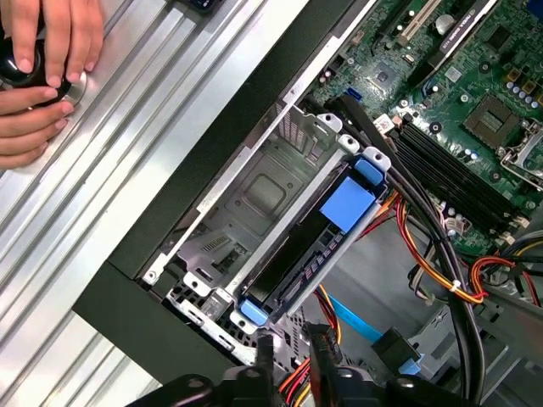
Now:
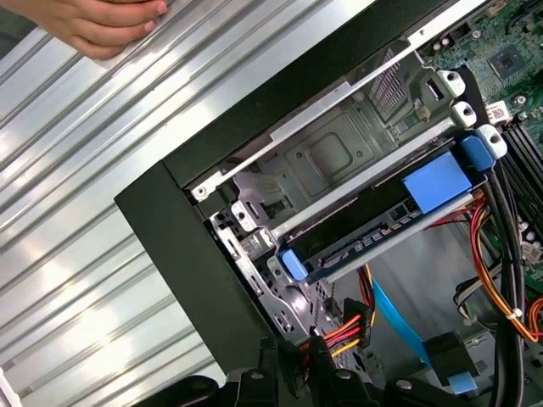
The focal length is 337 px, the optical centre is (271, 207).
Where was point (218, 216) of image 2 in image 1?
[174, 291]
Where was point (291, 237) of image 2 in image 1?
[245, 287]
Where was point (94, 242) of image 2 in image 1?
[66, 347]
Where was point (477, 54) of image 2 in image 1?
[357, 76]
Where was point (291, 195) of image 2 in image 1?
[242, 240]
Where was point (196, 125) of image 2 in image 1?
[135, 203]
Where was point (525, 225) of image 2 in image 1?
[443, 203]
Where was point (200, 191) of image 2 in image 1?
[150, 275]
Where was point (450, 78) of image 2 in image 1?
[328, 119]
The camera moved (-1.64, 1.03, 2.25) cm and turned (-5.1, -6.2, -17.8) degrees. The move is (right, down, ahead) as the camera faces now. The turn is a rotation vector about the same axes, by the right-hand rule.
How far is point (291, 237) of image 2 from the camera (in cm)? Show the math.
Same point in image 1: (245, 287)
Lens distortion: small
Corrected for the turn = (245, 287) rotated by (5.1, 6.2, 17.8) degrees = (263, 250)
Shift in x = 263 - 291 = -28 px
Pixels from centre = 263 - 271 = -8 px
Depth = (focal length * move right - pixels from centre * move ahead) / shift = (337 * (-1.64) - (-8) * 2.25) / (-28) = (-552.68 - (-18)) / (-28) = -534.68 / (-28) = 19.1 cm
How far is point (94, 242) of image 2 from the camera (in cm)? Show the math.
Same point in image 1: (66, 347)
Lens distortion: small
Corrected for the turn = (66, 347) rotated by (5.1, 6.2, 17.8) degrees = (91, 249)
Shift in y = 249 - 242 = 7 px, too small to triangulate
Depth by eye ≈ 37.8 cm
